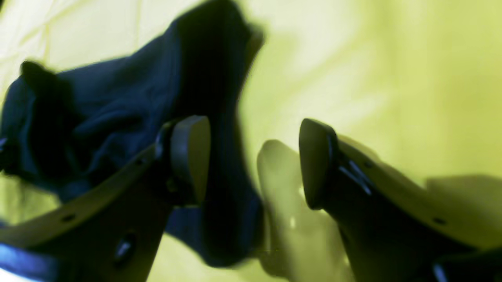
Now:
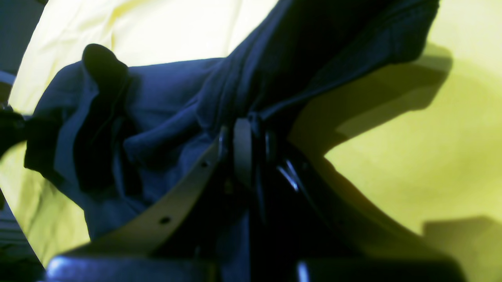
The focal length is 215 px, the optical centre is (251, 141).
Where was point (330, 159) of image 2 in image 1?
hidden
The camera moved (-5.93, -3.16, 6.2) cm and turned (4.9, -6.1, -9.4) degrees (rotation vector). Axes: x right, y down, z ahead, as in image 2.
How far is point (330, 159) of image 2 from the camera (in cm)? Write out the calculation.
Match in image 1: hidden, so can't triangulate
Depth: about 14.1 cm
